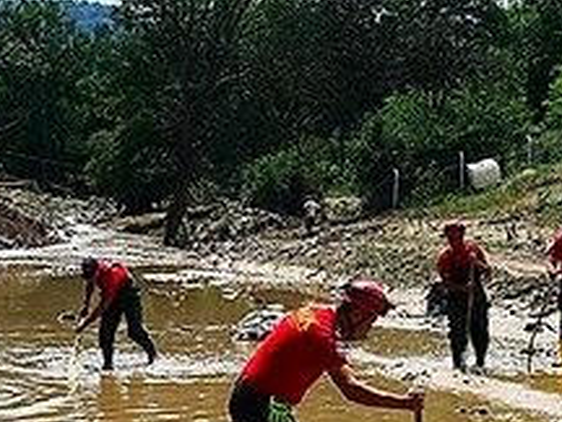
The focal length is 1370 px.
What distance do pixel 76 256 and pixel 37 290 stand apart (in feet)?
39.6

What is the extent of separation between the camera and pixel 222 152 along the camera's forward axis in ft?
195

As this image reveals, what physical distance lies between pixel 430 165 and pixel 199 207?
13.0m

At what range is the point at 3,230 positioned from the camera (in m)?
47.4

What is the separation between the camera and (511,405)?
13915 millimetres

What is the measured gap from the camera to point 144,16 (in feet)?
180

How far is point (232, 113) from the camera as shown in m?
58.0

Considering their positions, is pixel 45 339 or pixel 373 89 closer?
pixel 45 339

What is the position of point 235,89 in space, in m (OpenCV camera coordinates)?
(-1.88, -4.94, 56.30)

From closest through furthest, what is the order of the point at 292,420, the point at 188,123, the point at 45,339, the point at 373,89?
the point at 292,420
the point at 45,339
the point at 188,123
the point at 373,89

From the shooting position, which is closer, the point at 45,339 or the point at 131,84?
the point at 45,339

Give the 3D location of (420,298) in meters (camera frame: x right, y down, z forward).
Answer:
(2.55, 1.60, 25.09)

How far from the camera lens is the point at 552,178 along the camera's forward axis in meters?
37.7

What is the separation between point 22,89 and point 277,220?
38289 millimetres

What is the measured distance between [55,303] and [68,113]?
54.9 metres

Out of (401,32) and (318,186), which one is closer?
(318,186)

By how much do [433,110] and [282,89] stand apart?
14646 millimetres

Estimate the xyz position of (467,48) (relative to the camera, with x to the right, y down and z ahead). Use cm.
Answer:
(756, -660, 5630)

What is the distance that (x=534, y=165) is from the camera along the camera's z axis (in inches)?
1601

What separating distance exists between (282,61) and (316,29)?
1.91 metres

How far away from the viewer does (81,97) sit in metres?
78.4

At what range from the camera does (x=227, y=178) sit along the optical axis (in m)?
58.4

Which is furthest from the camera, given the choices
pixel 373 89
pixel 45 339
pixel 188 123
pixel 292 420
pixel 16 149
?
pixel 16 149
